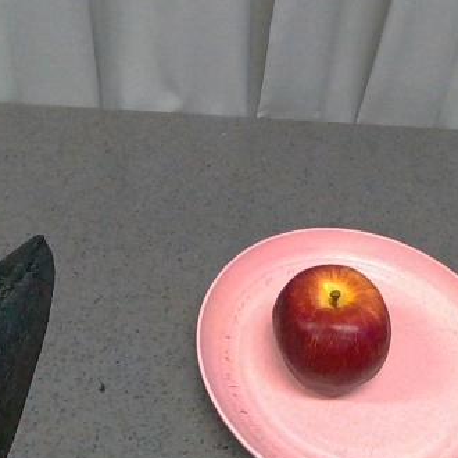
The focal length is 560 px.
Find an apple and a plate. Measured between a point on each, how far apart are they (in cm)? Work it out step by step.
Apple: pixel (331, 321), depth ~ 34.7 cm
Plate: pixel (442, 414), depth ~ 37.1 cm
Difference in the image plane ~ 10.7 cm
Depth difference = 37.1 - 34.7 = 2.4 cm
Straight-line distance = sqrt(difference in the image plane**2 + depth difference**2) = sqrt(10.7**2 + 2.4**2) = 11.0 cm
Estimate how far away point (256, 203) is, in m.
0.56
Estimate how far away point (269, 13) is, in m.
0.65
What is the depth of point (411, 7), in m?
0.62
